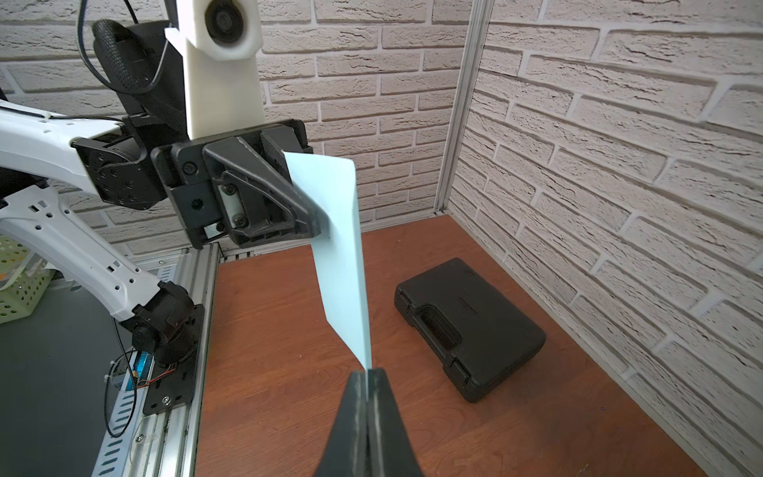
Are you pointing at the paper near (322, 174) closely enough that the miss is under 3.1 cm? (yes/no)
No.
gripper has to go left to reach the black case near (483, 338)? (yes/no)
No.
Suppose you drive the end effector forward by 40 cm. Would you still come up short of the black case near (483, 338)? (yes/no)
No.
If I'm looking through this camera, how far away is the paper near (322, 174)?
Measured from the camera, the paper near (322, 174) is 13.1 cm away.
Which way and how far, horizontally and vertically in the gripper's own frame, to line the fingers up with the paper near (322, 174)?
The sideways and vertical offset from the gripper's axis to the paper near (322, 174) is 2.5 cm to the left and 5.4 cm up.
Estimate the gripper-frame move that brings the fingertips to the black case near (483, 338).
The TCP reaches the black case near (483, 338) after a tool-frame translation of 19.8 cm to the right, 27.7 cm down and 28.7 cm forward.
